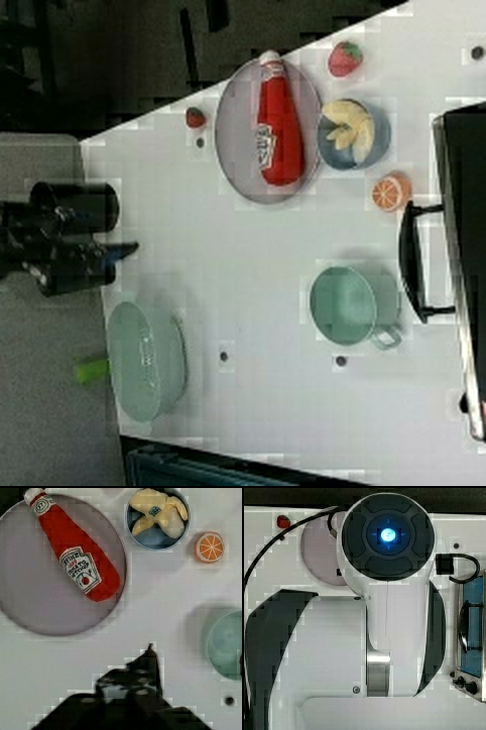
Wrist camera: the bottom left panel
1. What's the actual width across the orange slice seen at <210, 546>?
~5.1 cm
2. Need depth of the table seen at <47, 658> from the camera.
~57.7 cm
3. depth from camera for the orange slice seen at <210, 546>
~56.7 cm
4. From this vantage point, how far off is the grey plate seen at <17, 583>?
~57.0 cm
